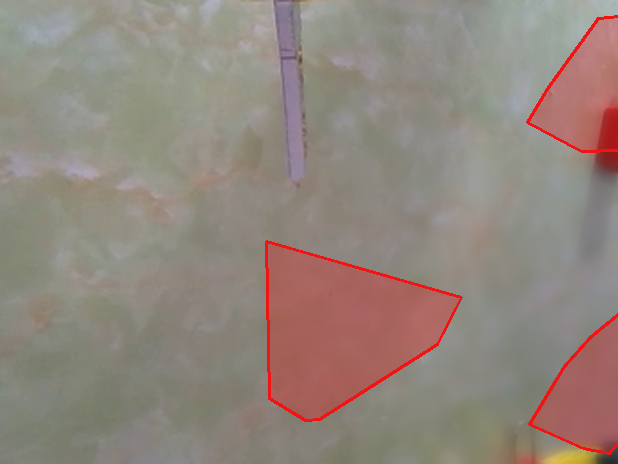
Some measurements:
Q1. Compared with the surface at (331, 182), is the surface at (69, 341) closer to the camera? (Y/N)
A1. Y.

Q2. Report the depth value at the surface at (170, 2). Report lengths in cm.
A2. 28.8 cm.

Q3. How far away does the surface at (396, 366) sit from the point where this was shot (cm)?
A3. 40.9 cm.

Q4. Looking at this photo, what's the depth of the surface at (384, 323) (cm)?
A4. 39.8 cm.

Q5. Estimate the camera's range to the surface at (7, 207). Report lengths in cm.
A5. 25.1 cm.

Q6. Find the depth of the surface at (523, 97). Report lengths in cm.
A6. 47.2 cm.

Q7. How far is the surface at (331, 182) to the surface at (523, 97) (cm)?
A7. 18.7 cm.

